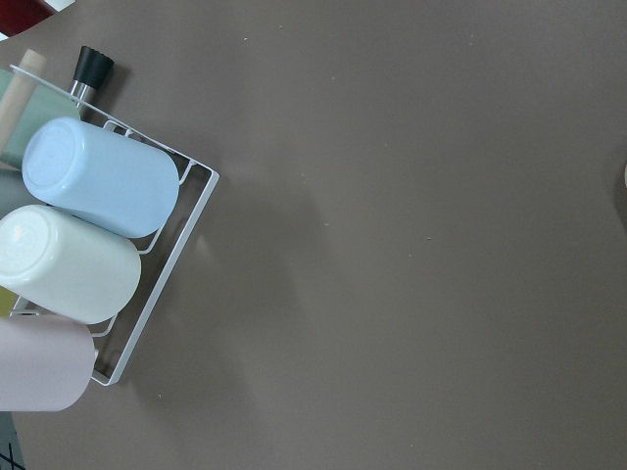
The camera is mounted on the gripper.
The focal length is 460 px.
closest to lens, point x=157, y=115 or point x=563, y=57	point x=563, y=57
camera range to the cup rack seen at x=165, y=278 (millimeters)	436
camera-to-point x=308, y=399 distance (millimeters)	400
